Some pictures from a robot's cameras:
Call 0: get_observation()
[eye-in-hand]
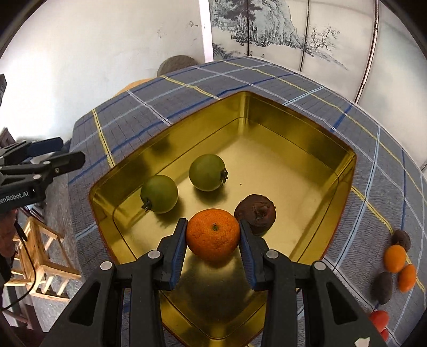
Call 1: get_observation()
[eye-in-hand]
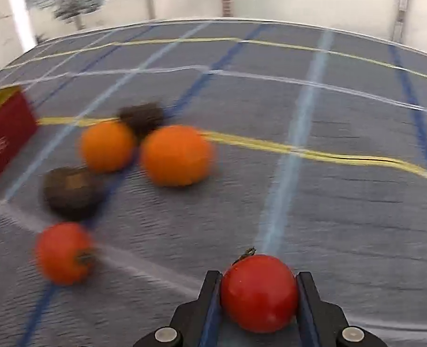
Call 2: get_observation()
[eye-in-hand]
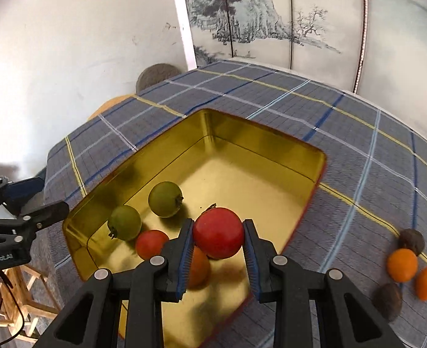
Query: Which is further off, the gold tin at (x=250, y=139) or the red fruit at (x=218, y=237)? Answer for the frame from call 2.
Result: gold tin
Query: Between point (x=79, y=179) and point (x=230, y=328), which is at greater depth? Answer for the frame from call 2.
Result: point (x=79, y=179)
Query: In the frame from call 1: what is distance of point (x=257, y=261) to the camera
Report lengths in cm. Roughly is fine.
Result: 10
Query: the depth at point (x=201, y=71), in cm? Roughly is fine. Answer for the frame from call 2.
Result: 53
